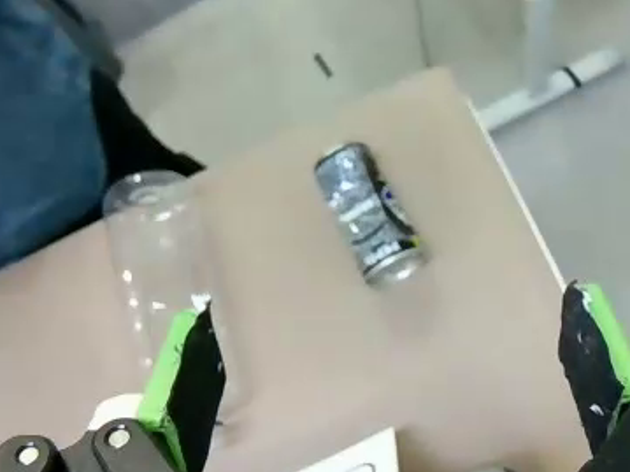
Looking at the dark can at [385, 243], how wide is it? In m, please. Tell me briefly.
About 0.048m, judging by the image.

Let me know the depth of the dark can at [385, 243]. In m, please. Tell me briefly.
0.475m, roughly.

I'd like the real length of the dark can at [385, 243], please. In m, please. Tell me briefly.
Roughly 0.116m.

